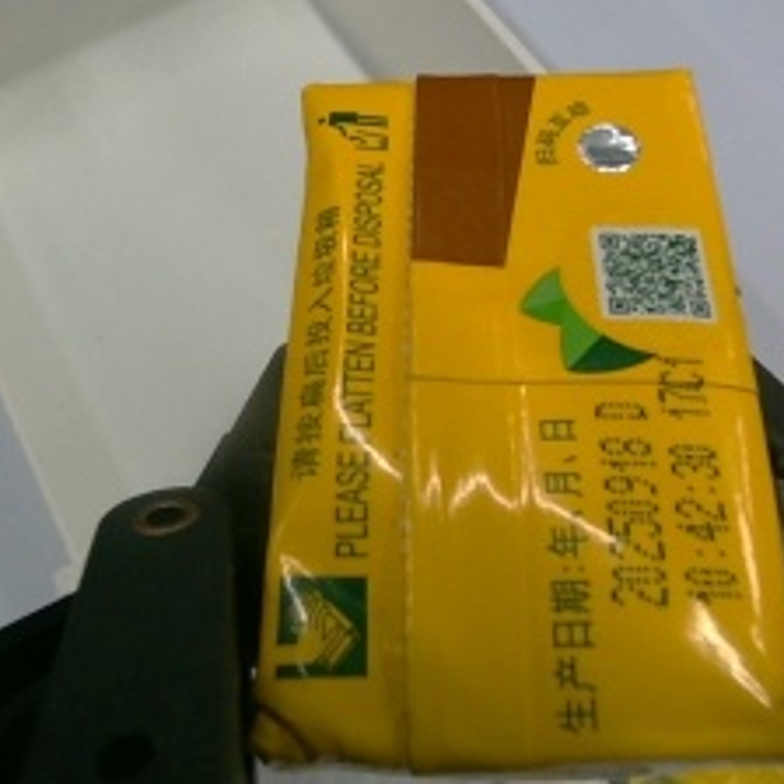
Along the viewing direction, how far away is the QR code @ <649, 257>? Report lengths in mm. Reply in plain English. The QR code @ <649, 257> is at a depth of 81 millimeters.
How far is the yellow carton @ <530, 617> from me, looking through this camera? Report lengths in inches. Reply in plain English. Looking through the camera, the yellow carton @ <530, 617> is about 2.6 inches away.
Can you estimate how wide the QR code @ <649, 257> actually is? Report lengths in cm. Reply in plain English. Width-wise, the QR code @ <649, 257> comes in at 1.1 centimeters.
